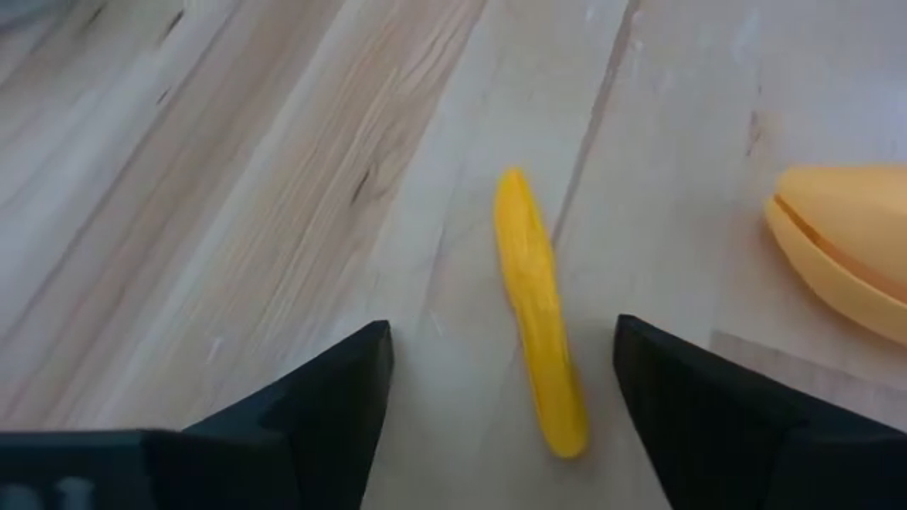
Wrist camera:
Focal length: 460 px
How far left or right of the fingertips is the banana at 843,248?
That's 7.4 cm to the right.
